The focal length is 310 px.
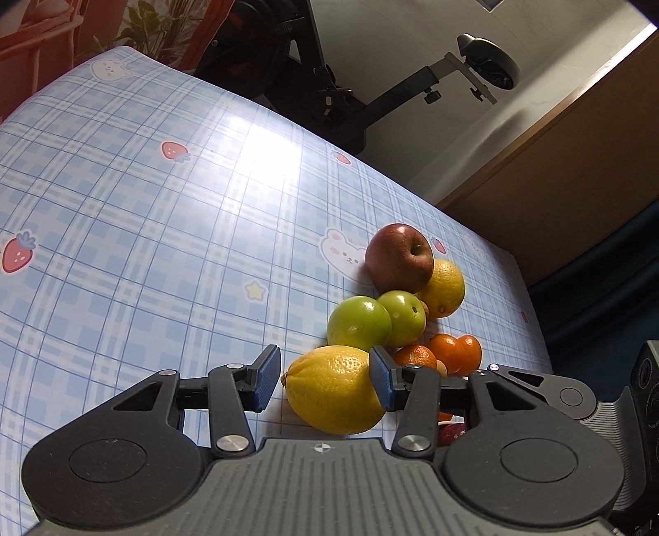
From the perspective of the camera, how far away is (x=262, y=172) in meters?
0.281

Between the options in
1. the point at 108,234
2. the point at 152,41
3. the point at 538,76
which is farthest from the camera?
the point at 538,76

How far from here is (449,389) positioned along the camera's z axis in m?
0.092

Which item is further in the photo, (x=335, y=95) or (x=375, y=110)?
(x=375, y=110)

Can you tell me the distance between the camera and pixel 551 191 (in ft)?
1.693

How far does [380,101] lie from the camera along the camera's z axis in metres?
0.823

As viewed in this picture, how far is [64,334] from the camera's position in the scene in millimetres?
124

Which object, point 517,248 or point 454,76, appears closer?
point 517,248

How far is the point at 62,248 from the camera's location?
5.56 inches

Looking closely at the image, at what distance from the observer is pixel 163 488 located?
0.042 metres

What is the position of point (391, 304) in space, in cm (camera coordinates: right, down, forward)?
(5.3, 2.1, 23.6)

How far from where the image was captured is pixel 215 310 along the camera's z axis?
0.622 ft

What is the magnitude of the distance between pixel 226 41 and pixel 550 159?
40.96 inches

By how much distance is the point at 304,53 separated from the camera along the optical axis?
78.8cm

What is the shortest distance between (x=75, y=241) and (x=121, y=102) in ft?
0.560

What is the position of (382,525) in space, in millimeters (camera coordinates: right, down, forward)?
(10, 41, 38)

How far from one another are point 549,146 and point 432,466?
67.7 centimetres

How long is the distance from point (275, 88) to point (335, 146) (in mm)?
738

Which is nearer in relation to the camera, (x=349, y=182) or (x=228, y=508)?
(x=228, y=508)

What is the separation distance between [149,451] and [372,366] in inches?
4.01

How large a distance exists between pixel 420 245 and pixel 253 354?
0.556 ft

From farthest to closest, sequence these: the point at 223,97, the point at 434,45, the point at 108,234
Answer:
the point at 434,45 → the point at 223,97 → the point at 108,234

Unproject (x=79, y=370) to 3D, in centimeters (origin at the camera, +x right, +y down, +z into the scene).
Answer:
(-13.3, 5.0, 12.1)
